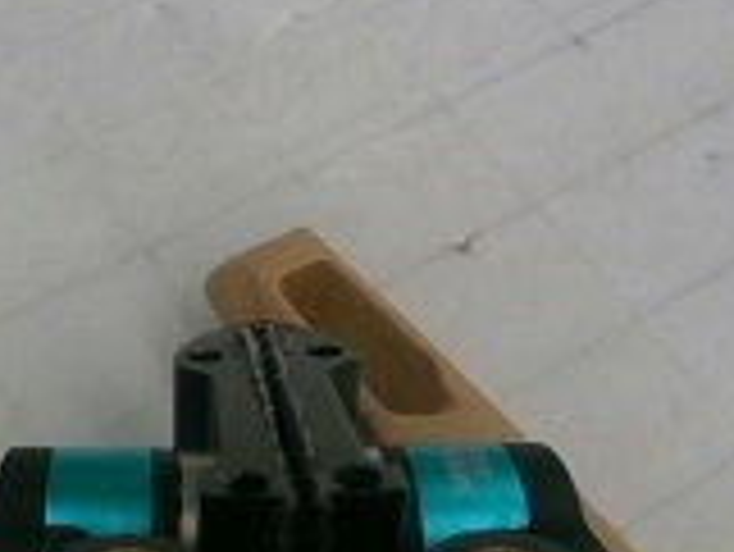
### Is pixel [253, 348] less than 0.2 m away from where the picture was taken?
Yep.

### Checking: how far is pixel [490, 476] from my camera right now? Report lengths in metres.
It's roughly 0.085 m from the lens.

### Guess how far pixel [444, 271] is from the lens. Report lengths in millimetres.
I'd estimate 130 mm.

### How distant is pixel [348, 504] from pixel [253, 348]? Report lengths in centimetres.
Roughly 2.5 cm in a straight line.

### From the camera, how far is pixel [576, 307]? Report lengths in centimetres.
Around 13.0 cm.

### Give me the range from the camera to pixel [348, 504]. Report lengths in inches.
Looks like 3.0 in.

